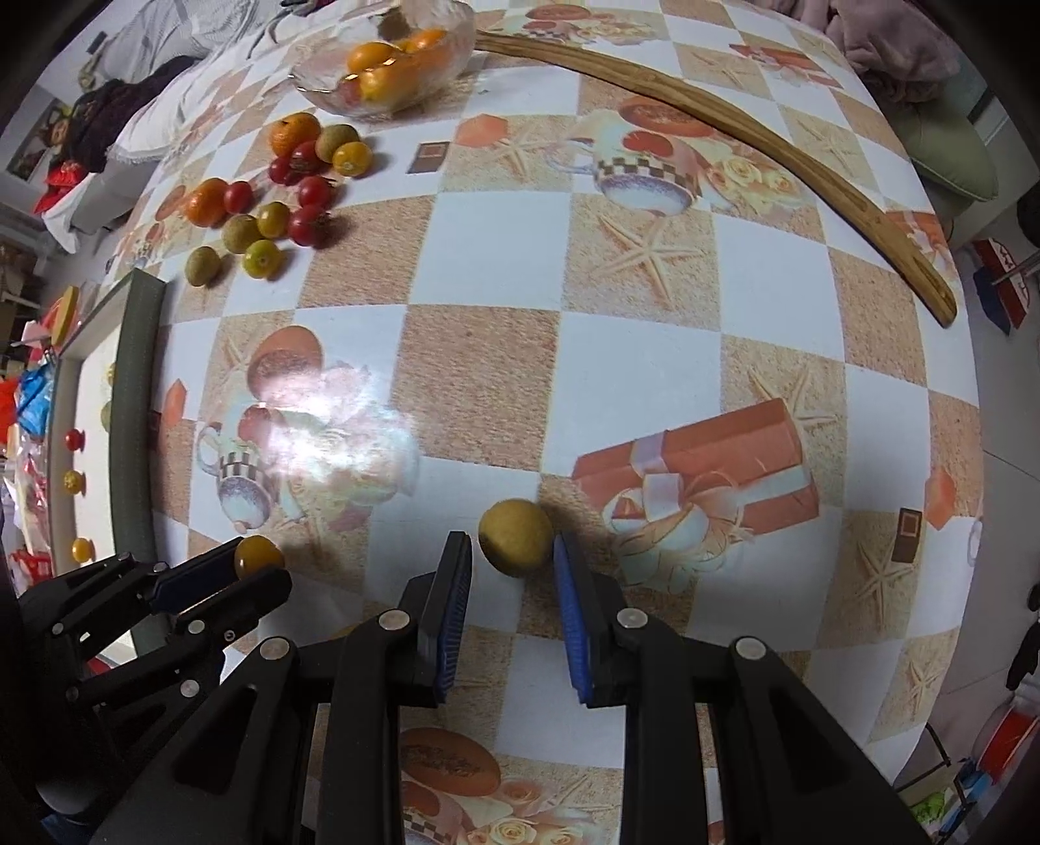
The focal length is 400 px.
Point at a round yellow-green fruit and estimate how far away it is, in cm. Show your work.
Pixel: (514, 535)
Edges: (516, 498), (516, 577)
Apparent span = 577 - 498 = 79 px
Physical span ≈ 2.7 cm
Depth = focal length * physical span / apparent span = 400 * 2.7 / 79 = 13.7 cm
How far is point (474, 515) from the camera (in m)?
0.15
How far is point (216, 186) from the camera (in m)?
0.18
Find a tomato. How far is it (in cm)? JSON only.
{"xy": [257, 555], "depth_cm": 13.6}
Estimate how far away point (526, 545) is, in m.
0.12
